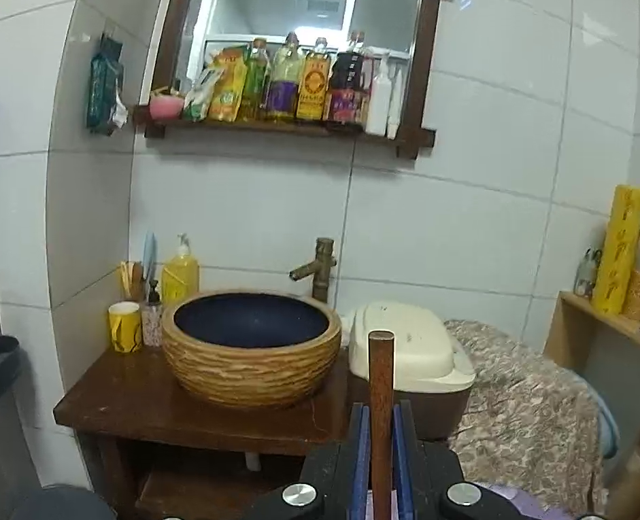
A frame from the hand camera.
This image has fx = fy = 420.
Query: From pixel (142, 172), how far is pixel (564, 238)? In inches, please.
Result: 48.1 in
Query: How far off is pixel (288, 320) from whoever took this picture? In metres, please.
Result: 0.977 m
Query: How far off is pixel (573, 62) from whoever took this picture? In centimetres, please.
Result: 98.7 cm
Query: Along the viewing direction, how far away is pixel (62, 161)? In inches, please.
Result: 27.1 in
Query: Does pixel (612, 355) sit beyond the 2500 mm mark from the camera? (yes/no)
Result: no
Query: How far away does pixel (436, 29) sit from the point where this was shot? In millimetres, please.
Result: 975 mm
